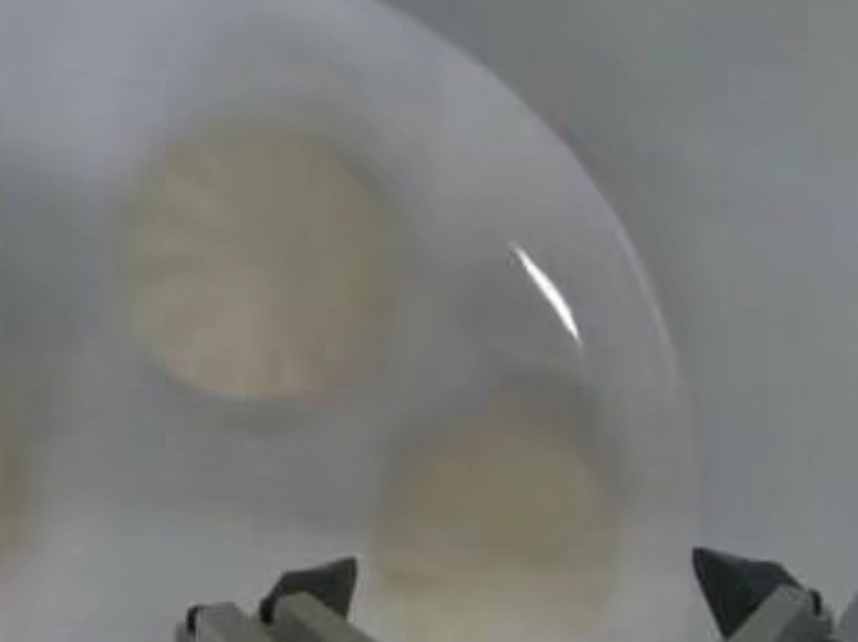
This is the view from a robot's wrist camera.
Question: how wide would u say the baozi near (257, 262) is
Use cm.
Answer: approximately 8.1 cm

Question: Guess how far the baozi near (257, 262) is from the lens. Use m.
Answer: approximately 0.252 m

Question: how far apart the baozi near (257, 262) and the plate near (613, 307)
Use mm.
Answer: approximately 115 mm

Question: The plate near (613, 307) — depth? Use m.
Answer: approximately 0.276 m

